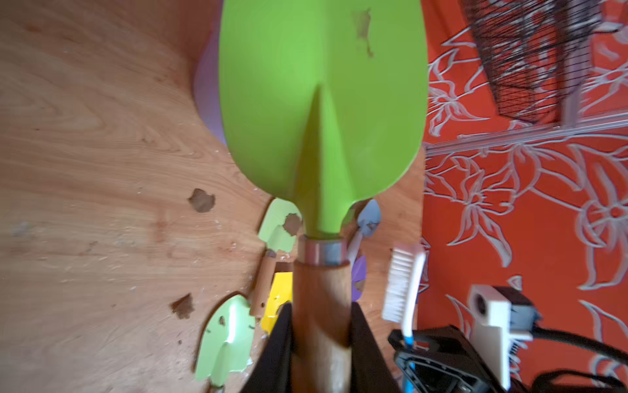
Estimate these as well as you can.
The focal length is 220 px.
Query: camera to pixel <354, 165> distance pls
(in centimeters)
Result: 8.2 cm
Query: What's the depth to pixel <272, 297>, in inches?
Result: 14.2 in
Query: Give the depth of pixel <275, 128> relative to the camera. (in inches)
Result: 3.2 in
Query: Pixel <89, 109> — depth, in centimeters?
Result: 23.0 cm
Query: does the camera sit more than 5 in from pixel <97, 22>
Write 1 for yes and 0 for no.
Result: 1
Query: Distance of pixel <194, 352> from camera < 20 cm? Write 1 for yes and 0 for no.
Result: 0
